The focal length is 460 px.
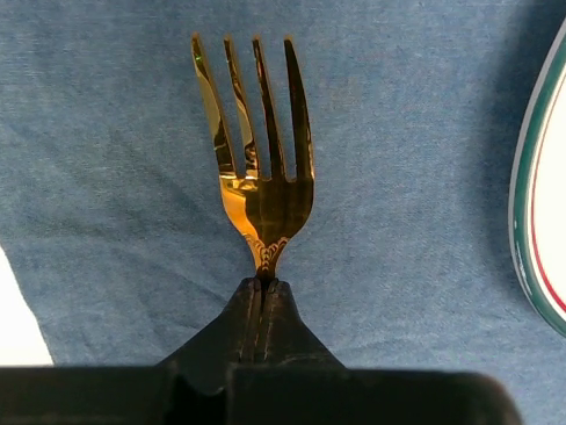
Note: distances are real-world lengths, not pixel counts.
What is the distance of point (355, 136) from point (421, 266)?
5.8 cm

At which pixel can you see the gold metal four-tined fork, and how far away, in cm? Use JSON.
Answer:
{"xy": [258, 153], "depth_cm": 12.7}

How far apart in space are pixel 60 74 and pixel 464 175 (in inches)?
4.77

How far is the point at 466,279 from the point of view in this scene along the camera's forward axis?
0.559ft

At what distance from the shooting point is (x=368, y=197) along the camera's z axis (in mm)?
147

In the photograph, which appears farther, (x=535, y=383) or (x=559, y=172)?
(x=535, y=383)

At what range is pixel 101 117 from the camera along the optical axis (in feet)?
0.401

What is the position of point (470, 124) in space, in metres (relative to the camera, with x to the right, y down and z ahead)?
(0.057, -0.026, 0.139)

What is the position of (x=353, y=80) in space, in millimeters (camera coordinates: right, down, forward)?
(19, -36, 128)

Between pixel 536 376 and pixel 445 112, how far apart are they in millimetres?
147

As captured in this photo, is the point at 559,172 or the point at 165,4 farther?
the point at 559,172

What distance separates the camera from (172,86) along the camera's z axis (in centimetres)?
12.1

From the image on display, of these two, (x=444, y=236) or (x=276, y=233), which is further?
(x=444, y=236)

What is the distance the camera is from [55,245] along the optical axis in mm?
139

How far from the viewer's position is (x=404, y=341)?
183 millimetres

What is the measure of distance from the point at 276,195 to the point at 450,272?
80 mm

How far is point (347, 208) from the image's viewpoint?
0.147m

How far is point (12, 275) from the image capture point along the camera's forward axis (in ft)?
0.469
